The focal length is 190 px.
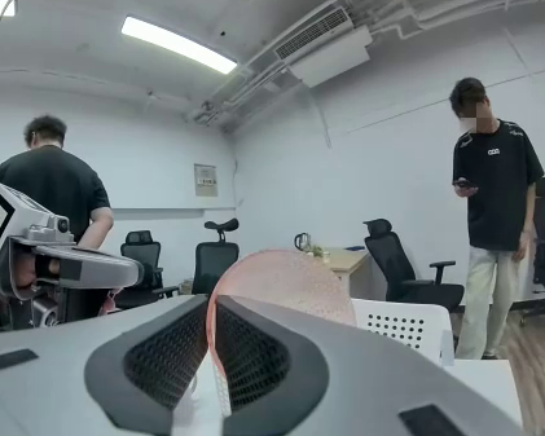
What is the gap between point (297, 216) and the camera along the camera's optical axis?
290.4 centimetres

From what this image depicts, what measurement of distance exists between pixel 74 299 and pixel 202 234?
3092 mm

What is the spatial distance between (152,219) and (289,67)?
2677mm

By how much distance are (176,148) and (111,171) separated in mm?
1095

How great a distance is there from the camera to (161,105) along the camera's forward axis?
2411 mm

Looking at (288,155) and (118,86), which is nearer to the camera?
(118,86)

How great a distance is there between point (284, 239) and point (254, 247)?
0.643 metres

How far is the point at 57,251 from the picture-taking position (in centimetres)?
10.9

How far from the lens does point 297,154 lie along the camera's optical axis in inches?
111.57

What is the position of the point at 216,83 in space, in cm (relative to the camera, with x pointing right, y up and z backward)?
(-74.4, 205.6, -250.0)

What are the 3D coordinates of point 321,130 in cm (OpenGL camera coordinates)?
(70.8, 116.3, -257.4)

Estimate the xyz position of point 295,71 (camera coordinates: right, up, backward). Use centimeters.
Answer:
(36.8, 169.4, -202.0)

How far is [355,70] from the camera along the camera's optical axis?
2183mm

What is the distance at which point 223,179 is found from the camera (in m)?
3.451

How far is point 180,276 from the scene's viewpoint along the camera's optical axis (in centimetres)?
273.4

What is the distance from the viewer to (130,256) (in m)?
1.928

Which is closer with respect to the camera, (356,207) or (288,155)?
(356,207)

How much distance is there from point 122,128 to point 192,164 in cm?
123.7

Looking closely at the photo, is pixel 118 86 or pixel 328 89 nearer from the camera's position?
pixel 118 86

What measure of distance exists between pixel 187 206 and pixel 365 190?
2.469 m

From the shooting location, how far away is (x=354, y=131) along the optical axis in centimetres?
233.2

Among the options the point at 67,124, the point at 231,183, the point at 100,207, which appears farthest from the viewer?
the point at 231,183

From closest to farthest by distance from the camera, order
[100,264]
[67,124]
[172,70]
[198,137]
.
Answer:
[100,264] → [67,124] → [172,70] → [198,137]
